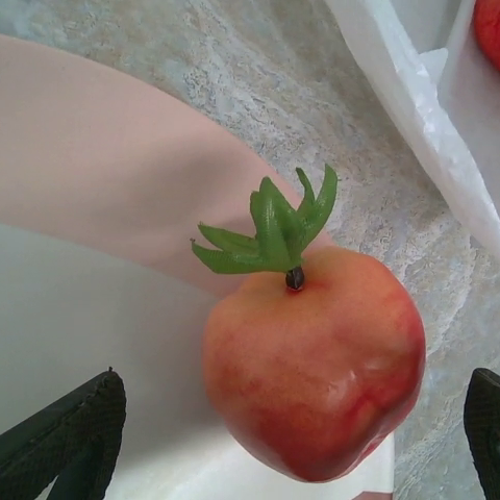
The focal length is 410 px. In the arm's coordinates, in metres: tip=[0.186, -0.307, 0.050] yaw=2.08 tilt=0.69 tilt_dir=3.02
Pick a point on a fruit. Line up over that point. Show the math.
Fruit: pixel (311, 365)
Spot straight below the gripper: (295, 392)
Gap right in the picture ≈ -0.001 m
Gap up in the picture ≈ 0.008 m
Picture right, in the arm's axes = (cos(yaw), sin(yaw)) = (cos(2.08), sin(2.08)) = (-0.487, 0.873)
Picture up, in the arm's axes = (-sin(yaw), cos(yaw)) = (-0.873, -0.487)
Move = gap right * picture right + gap up * picture up = -0.001 * (-0.487, 0.873) + 0.008 * (-0.873, -0.487) = (-0.006, -0.005) m
Target = tip + move = (0.186, -0.307) + (-0.006, -0.005) = (0.180, -0.312) m
Distance to move = sqrt((-0.006)^2 + (-0.005)^2) = 0.008 m
Lined up before the move (within 0.02 m)? 0.008 < 0.02, so yes
